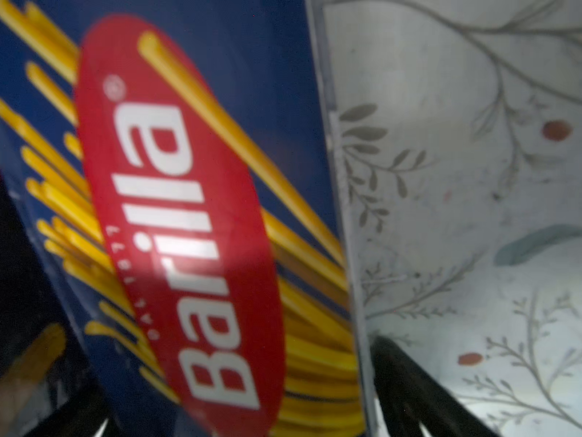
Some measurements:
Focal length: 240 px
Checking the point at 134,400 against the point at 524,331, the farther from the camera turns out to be the point at 524,331.
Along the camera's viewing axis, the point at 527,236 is 9.0 cm out.
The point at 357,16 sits 7.1 cm from the camera.
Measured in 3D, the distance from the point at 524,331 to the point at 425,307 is 3.7 cm.
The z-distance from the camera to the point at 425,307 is 9.6 cm.
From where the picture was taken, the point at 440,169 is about 8.3 cm away.
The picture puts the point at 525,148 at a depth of 8.3 cm.
